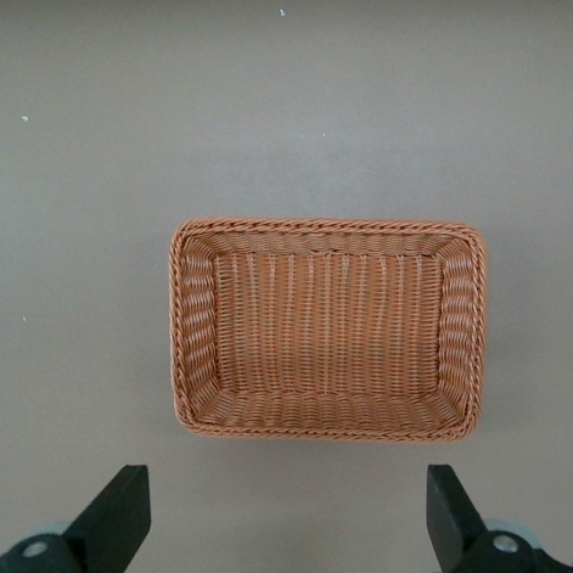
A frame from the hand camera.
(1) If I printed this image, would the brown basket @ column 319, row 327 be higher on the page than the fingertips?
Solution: yes
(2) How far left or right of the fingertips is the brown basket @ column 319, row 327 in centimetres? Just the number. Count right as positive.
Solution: 1.0
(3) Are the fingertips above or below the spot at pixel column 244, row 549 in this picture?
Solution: above
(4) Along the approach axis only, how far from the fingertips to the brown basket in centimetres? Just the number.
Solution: 41.3
